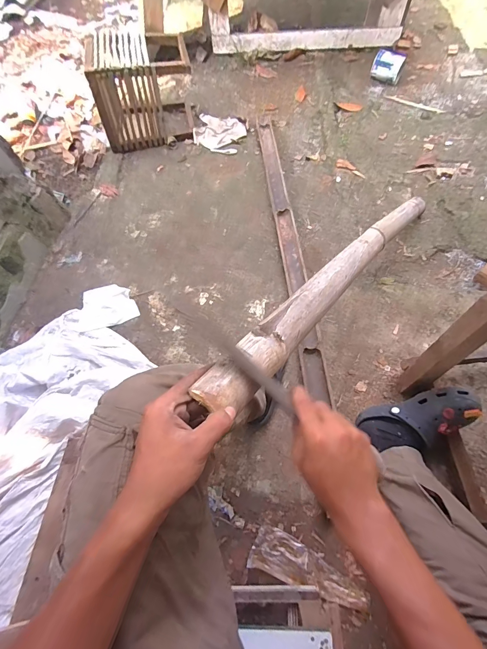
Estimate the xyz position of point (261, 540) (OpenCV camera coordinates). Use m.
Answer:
(0.039, 0.457, 0.677)

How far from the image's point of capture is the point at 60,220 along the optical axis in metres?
1.147

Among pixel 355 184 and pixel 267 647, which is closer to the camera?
pixel 267 647

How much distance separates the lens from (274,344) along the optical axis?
38.9cm

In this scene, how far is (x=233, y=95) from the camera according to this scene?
5.132ft

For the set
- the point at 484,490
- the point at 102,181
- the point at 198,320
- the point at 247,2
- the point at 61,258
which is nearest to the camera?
the point at 484,490

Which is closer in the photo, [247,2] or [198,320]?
[198,320]

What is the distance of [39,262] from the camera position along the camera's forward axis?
106.2cm

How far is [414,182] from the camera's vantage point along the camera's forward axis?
46.21 inches

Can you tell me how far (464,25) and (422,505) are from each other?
240.2 centimetres

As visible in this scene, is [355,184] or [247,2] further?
[247,2]

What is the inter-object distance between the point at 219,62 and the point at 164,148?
0.744 m

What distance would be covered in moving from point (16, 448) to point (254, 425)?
52.4 cm

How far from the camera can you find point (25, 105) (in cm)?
142.7

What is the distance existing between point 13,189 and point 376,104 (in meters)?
1.493

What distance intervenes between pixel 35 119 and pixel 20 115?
0.203 feet

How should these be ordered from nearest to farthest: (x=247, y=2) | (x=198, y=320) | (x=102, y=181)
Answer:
(x=198, y=320) → (x=102, y=181) → (x=247, y=2)

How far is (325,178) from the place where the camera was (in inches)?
47.51

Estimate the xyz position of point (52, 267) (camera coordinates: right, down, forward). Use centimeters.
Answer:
(-64.2, -19.3, 107.7)

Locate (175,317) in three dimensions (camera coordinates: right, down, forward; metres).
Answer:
(-0.200, -0.021, 0.948)

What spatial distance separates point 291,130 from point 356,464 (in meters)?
1.466

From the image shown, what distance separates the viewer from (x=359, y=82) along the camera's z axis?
1.528 m

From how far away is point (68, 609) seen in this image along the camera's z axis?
0.254 meters
